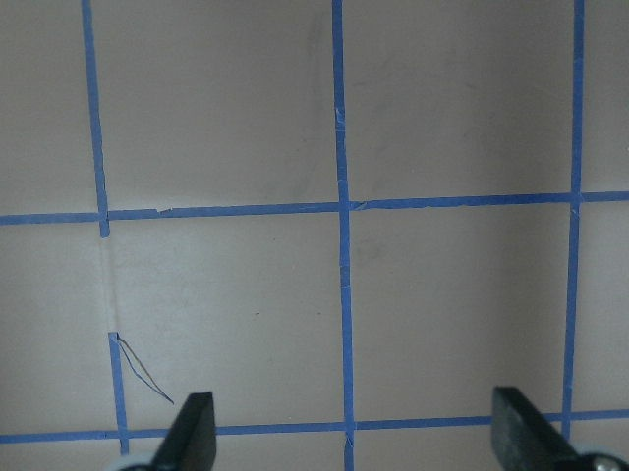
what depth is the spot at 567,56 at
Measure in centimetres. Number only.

45.2

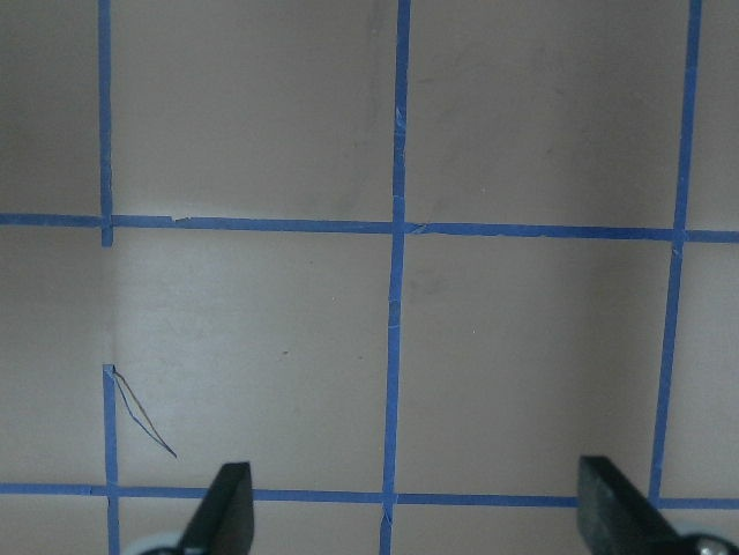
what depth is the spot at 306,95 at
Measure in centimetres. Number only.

44.4

